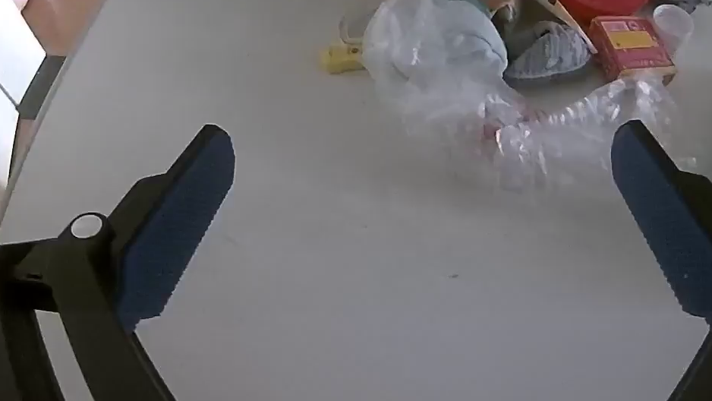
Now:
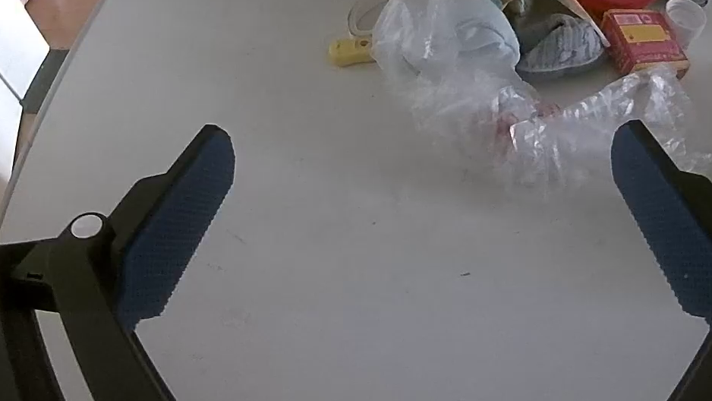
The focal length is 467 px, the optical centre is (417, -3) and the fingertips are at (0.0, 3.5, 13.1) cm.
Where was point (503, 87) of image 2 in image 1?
[489, 94]
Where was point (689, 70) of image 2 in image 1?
[676, 76]
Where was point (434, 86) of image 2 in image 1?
[423, 92]
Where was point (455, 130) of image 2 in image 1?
[444, 135]
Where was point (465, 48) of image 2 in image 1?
[453, 55]
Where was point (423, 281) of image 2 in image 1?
[415, 283]
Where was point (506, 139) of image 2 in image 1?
[492, 144]
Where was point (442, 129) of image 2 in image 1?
[431, 135]
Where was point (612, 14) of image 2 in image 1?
[600, 21]
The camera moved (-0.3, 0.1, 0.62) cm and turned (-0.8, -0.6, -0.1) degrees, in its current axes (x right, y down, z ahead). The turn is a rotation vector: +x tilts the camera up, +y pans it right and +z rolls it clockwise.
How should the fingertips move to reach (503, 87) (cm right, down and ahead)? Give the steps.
In image 1: (489, 94)
Lens distortion: small
Without the rotation = (489, 94) rotated by (0.8, 0.6, 0.1) degrees = (494, 88)
Disparity in x = 494 - 503 = -9 px, too small to triangulate
Depth by eye ≈ 21.4 cm
Right of the camera ≈ 4.0 cm
Down from the camera ≈ 4.3 cm
Offset = (right, down, depth) - fingertips = (4.0, 4.3, 21.4) - (0.0, 3.5, 13.1) = (4.0, 0.8, 8.3) cm
Would closing now pinch that exact spot? no
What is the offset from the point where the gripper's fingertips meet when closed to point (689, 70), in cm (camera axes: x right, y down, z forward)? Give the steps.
In image 1: (676, 76)
Lens distortion: too large to triangulate
Depth by eye ≈ 25.7 cm
Right of the camera ≈ 17.2 cm
Down from the camera ≈ 4.6 cm
Offset = (right, down, depth) - fingertips = (17.2, 4.6, 25.7) - (0.0, 3.5, 13.1) = (17.2, 1.1, 12.6) cm
Would closing now pinch that exact spot? no
